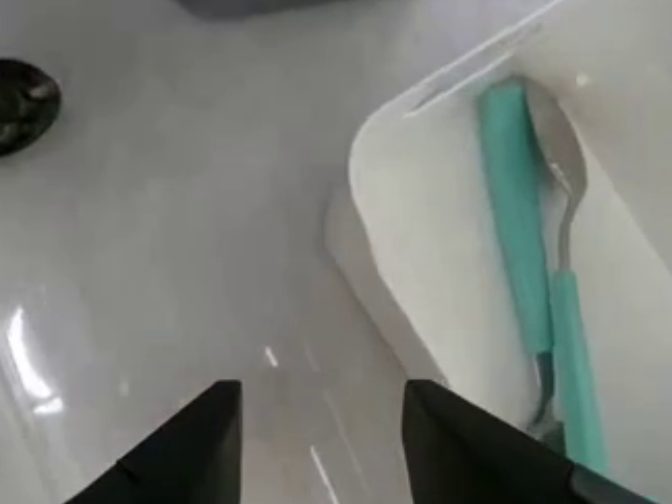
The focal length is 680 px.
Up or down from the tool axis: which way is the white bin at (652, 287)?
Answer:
down
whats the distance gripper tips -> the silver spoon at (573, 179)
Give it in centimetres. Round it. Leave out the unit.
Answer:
21
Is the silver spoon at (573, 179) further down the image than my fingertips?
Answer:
no
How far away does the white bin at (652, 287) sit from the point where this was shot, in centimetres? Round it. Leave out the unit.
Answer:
30
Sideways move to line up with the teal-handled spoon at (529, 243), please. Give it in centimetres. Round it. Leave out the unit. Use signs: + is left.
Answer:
-9
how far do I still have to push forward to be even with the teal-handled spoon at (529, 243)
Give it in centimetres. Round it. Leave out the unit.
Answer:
17
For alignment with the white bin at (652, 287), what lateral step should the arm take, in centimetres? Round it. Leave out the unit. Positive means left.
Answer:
-15
